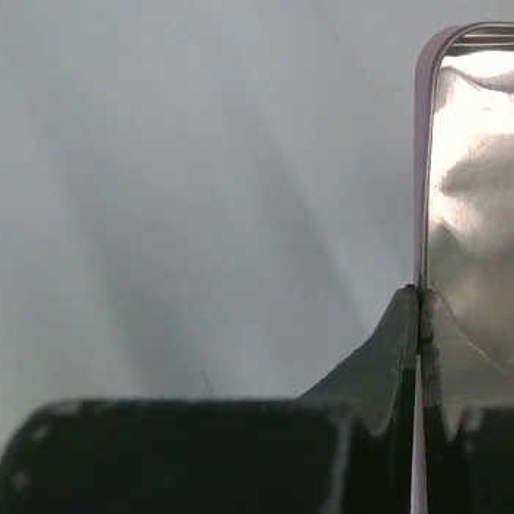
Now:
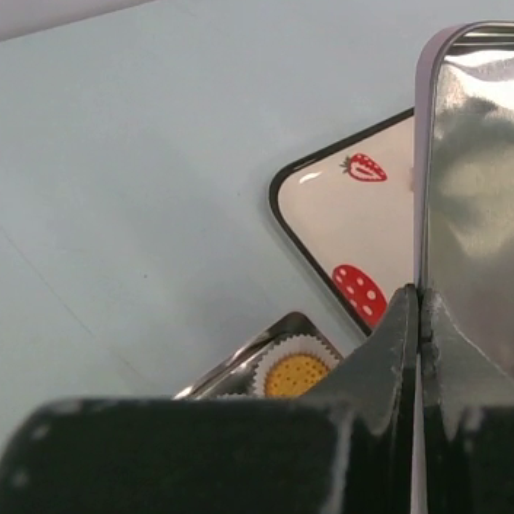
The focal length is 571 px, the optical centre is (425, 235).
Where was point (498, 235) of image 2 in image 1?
moved
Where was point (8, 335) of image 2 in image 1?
[333, 123]
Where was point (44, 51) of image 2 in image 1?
out of view
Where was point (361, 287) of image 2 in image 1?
out of view
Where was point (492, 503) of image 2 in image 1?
on the gripper
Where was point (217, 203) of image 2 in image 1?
out of view
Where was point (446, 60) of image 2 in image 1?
moved
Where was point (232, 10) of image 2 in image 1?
out of view
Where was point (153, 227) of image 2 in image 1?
hidden
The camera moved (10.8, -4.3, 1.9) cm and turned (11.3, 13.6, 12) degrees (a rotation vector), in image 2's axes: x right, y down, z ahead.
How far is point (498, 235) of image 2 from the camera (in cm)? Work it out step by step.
Match in image 1: it moved, so can't triangulate
Depth by eye ≈ 16.5 cm
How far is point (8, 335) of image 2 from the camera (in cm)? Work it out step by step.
Match in image 1: (333, 123)
Lens distortion: too large to triangulate
Depth by eye ≈ 37.9 cm
